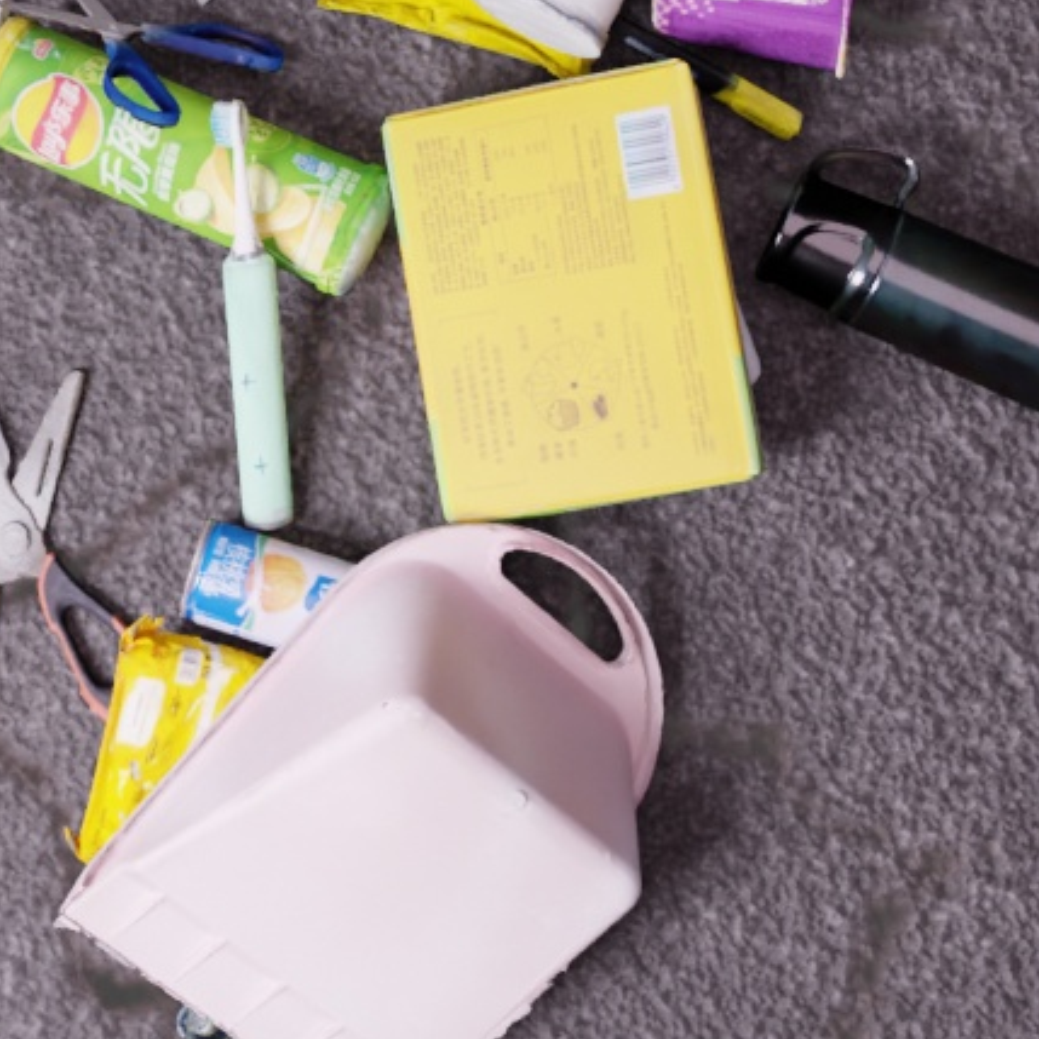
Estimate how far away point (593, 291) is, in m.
1.076
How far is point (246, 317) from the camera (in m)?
1.102
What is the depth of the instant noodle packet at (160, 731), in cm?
112.3
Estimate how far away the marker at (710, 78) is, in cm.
113.8
